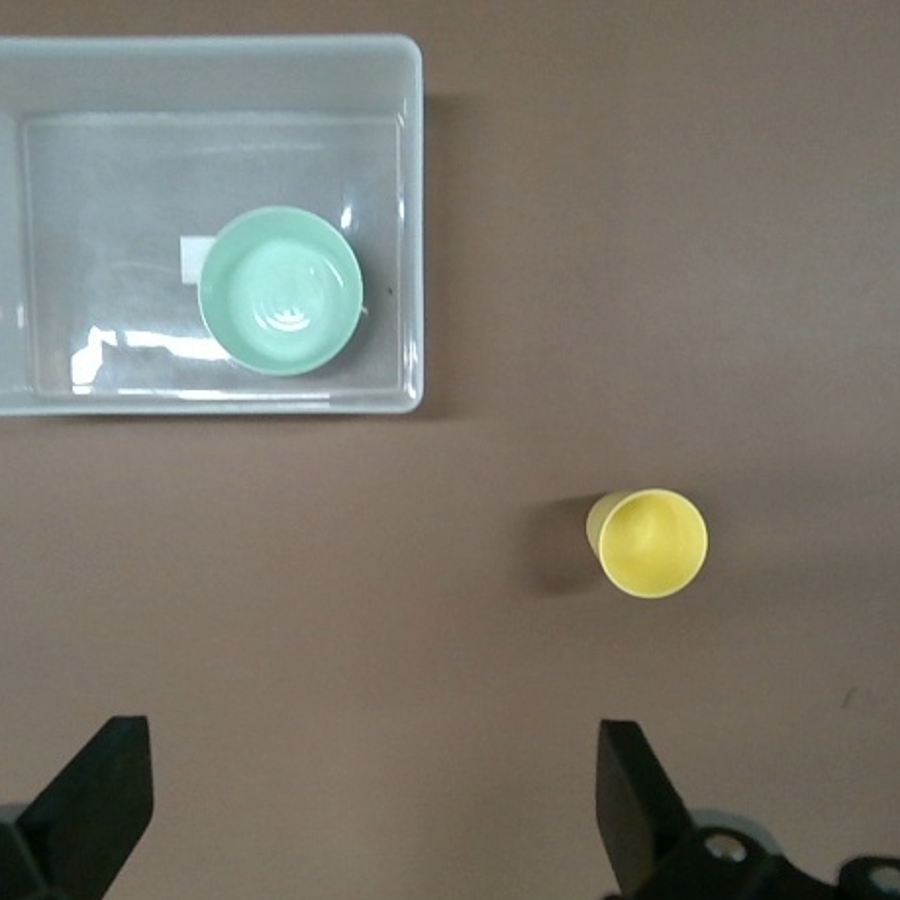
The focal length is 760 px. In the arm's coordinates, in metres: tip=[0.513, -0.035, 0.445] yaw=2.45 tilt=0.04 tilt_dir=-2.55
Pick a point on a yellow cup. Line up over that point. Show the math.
Yellow cup: at (648, 534)
Going straight down, the gripper lands at: (404, 528)
Gap right in the picture ≈ 0.184 m
Gap up in the picture ≈ -0.005 m
Picture right, in the arm's axes = (cos(yaw), sin(yaw)) = (cos(2.45), sin(2.45)) = (-0.770, 0.638)
Picture up, in the arm's axes = (-sin(yaw), cos(yaw)) = (-0.638, -0.770)
Move = gap right * picture right + gap up * picture up = 0.184 * (-0.770, 0.638) + (-0.005) * (-0.638, -0.770) = (-0.138, 0.121) m
New position = tip + move = (0.513, -0.035) + (-0.138, 0.121) = (0.375, 0.086) m
Distance to move = sqrt((-0.138)^2 + 0.121^2) = 0.184 m
Lined up before moving (within 0.02 m)? 0.184 >= 0.02, so no
